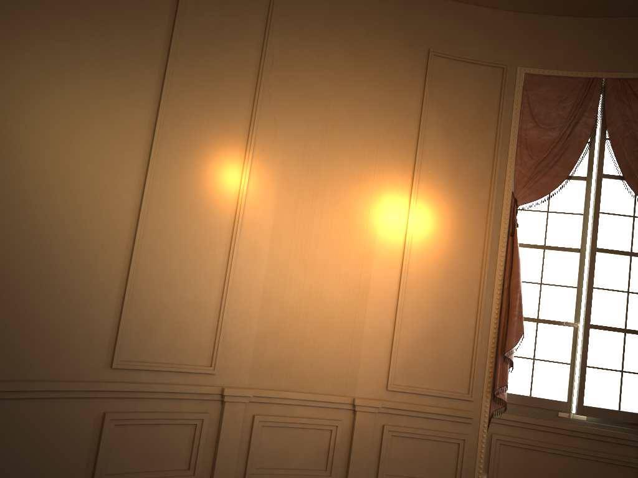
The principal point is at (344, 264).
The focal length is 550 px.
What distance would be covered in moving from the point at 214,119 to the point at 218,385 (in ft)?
5.98

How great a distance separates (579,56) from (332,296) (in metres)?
2.90

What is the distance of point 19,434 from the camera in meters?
2.94

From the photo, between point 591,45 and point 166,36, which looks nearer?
point 166,36

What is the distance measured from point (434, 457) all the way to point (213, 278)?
2.18 m

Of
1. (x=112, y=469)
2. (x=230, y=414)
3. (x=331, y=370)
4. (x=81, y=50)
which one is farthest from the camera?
(x=331, y=370)

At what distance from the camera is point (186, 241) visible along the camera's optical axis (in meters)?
3.66

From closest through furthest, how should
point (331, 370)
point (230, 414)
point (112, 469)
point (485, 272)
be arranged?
point (112, 469) → point (230, 414) → point (331, 370) → point (485, 272)

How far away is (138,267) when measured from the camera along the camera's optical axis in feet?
11.3

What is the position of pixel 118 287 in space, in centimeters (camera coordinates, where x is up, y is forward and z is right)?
(-14, 335, -137)

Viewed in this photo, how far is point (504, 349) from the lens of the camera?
432 cm

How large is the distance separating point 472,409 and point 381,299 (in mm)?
1127

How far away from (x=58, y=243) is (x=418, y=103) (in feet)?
9.57

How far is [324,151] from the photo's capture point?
14.0 ft

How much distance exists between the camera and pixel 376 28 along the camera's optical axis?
4485 millimetres

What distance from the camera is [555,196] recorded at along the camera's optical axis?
186 inches

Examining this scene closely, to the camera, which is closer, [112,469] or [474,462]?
[112,469]

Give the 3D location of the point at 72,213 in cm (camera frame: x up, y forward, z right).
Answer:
(29, 312, -154)

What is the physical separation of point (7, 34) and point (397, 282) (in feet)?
9.69

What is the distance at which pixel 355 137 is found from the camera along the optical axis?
436 centimetres

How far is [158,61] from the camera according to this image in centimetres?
351

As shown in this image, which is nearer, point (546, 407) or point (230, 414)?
point (230, 414)

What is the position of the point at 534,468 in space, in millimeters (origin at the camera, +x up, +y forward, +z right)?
(-1642, 4447, 1527)
